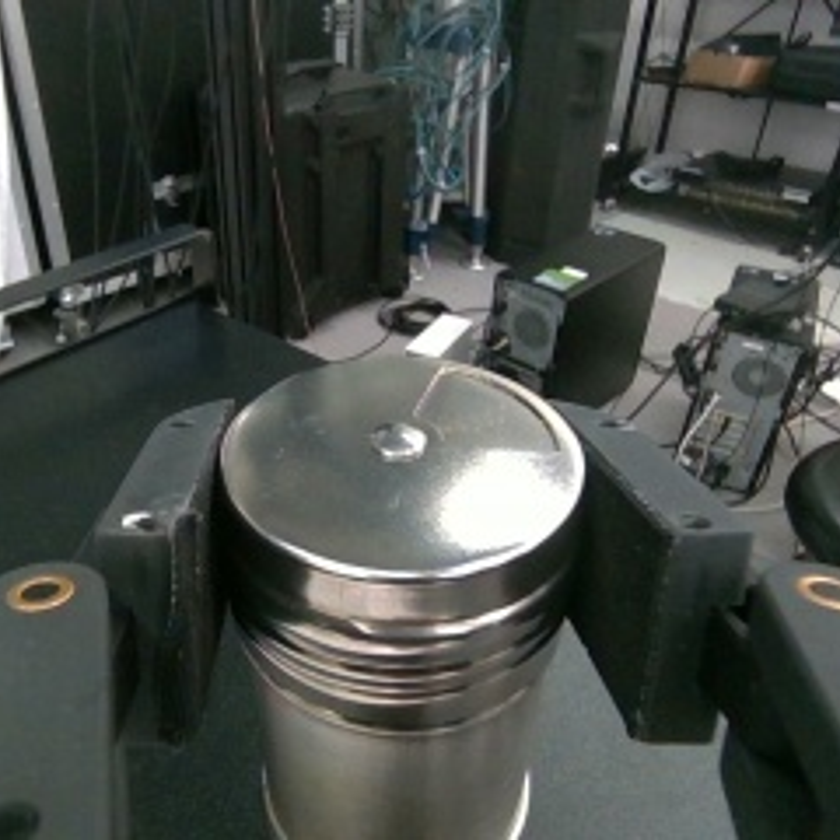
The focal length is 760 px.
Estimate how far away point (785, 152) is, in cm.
260.6
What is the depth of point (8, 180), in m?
1.64
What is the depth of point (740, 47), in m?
2.42
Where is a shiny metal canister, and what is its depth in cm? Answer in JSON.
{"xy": [400, 579], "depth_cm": 6.7}
